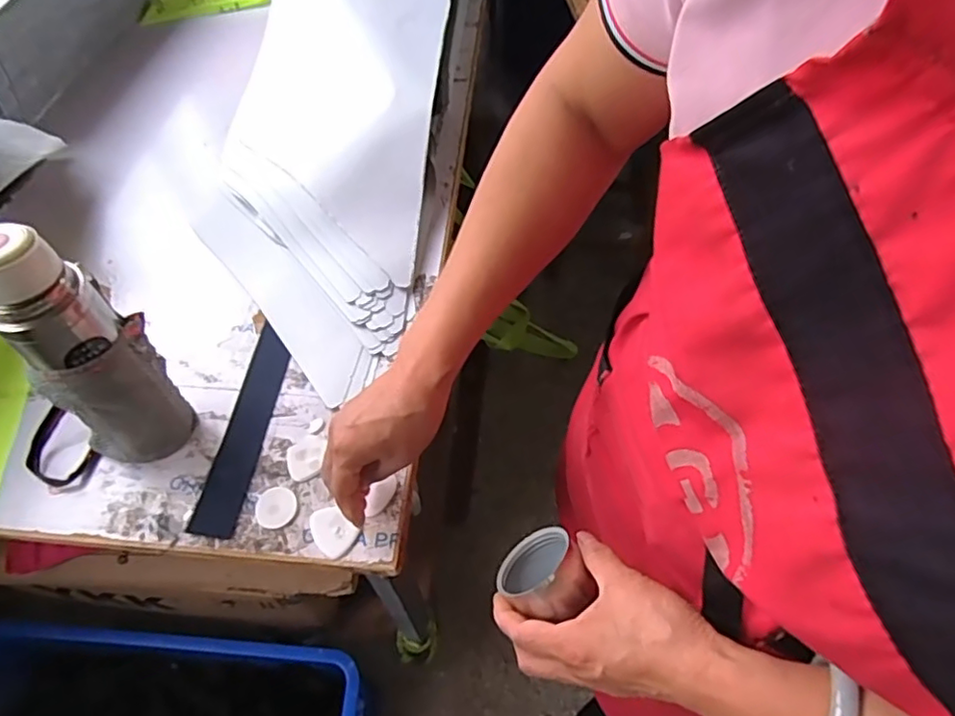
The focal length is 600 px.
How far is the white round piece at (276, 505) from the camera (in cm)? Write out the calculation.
Edge pixels: (254, 508), (298, 508)
True size ≈ 3.8 cm
Size in pixels = 298 − 254 = 44 px
Depth = focal length × true size / size in pixels = 600 × 3.8 / 44 = 51.8 cm
